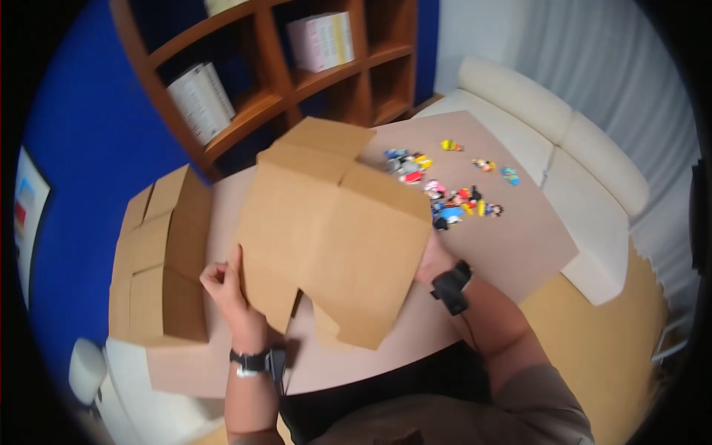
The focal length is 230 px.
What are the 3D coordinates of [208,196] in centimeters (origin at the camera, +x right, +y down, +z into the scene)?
(-44.2, -5.8, 54.4)

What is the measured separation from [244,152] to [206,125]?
179 mm

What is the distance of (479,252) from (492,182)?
21.3cm

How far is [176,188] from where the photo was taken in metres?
0.42

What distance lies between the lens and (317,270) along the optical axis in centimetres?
29.4

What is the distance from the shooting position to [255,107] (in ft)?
2.22

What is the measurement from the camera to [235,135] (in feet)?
2.14

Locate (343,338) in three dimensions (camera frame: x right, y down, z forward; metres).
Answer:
(-0.027, 0.185, 0.309)

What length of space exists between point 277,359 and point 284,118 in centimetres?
76.5

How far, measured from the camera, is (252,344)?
11.59 inches

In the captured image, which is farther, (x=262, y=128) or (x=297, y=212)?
(x=262, y=128)

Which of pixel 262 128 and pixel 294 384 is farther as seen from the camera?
pixel 262 128

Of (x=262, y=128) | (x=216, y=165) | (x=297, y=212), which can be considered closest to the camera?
(x=297, y=212)

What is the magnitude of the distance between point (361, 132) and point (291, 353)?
0.43 meters

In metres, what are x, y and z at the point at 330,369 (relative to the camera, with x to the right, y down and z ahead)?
(-0.058, 0.285, 0.351)

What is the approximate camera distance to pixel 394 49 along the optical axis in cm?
83.9

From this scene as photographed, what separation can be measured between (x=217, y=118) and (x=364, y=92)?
2.102 ft

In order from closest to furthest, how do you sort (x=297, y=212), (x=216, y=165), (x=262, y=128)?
(x=297, y=212) < (x=216, y=165) < (x=262, y=128)

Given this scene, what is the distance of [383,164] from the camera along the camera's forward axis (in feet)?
1.93

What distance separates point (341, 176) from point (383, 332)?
0.24 metres

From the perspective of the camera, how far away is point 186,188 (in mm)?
451

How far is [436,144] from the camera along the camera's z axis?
62.1 cm
